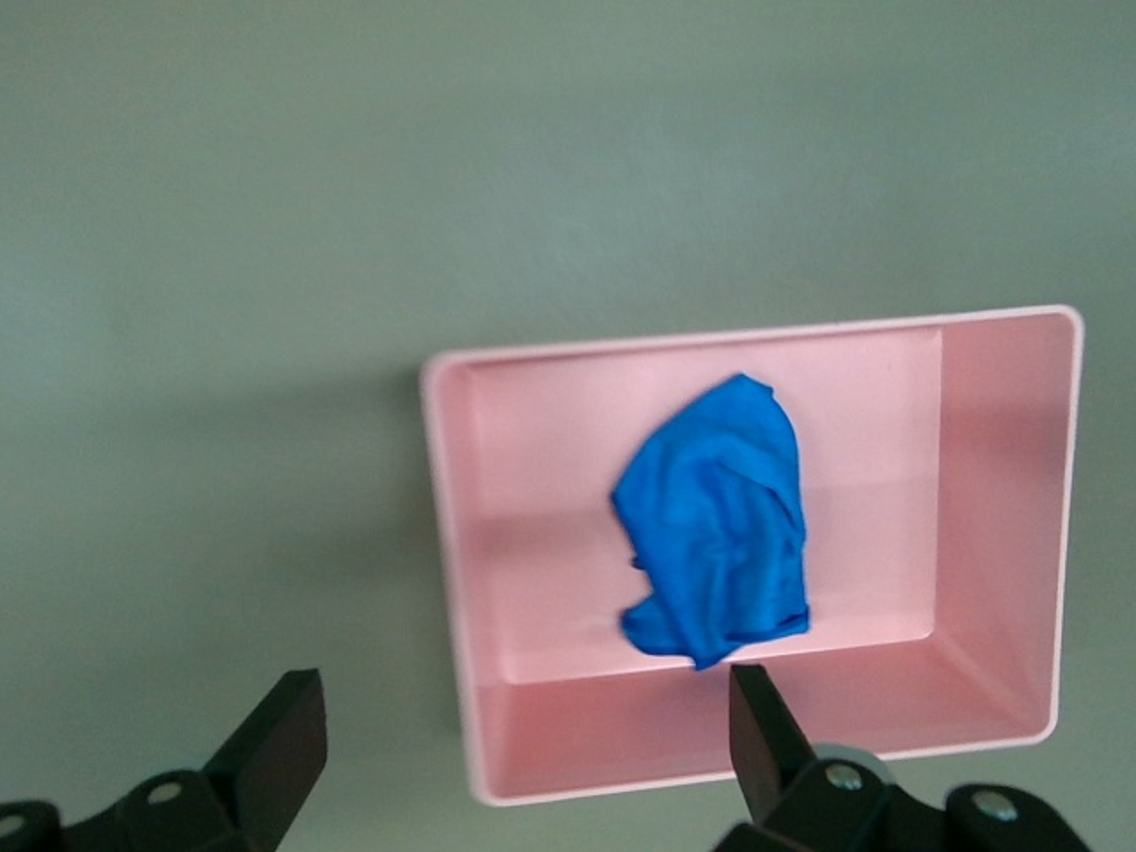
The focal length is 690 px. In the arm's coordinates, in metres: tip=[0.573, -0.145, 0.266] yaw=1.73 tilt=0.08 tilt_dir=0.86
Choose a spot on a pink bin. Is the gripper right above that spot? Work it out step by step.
Pink bin: at (936, 421)
Spot straight below the gripper: (528, 451)
Offset right in the picture ≈ 0.261 m
Offset up in the picture ≈ 0.013 m
Picture right, in the arm's axes = (cos(yaw), sin(yaw)) = (cos(1.73), sin(1.73)) = (-0.159, 0.987)
Picture up, in the arm's axes = (-sin(yaw), cos(yaw)) = (-0.987, -0.159)
Move = offset right · picture right + offset up · picture up = 0.261 · (-0.159, 0.987) + 0.013 · (-0.987, -0.159) = (-0.054, 0.256) m
Goal = tip + move = (0.573, -0.145) + (-0.054, 0.256) = (0.519, 0.111) m
Distance to move = √((-0.054)² + 0.256²) = 0.262 m
Lined up (within 0.02 m)? 0.262 ≥ 0.02, so no
